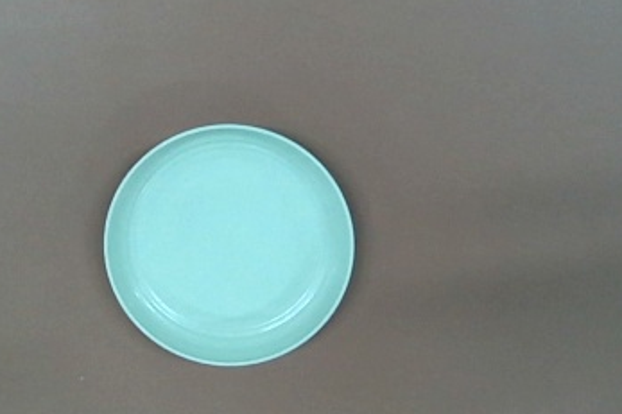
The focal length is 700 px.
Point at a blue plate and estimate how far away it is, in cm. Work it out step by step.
Location: (228, 242)
Edge pixels: (104, 245), (354, 245)
Size in the image = 354 - 104 = 250 px
Real size ~ 19.8 cm
Depth = focal length * real size / size in the image = 700 * 19.8 / 250 = 55.4 cm
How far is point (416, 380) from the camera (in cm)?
59.3
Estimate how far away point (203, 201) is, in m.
0.563
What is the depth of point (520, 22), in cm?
53.3
